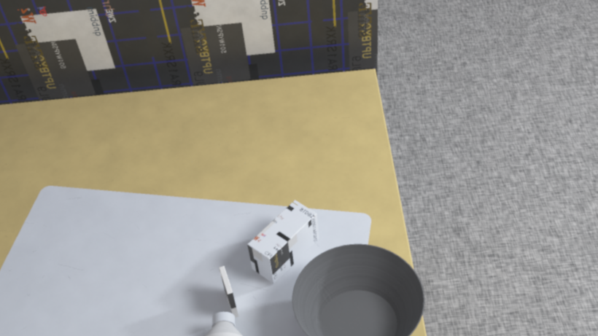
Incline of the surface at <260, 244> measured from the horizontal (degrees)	0 deg
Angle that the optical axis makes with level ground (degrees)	48 deg
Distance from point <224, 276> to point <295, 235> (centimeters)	11.4 cm
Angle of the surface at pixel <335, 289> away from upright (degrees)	31 deg
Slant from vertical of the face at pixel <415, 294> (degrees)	25 deg
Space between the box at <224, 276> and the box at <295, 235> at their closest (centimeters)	4.5 cm
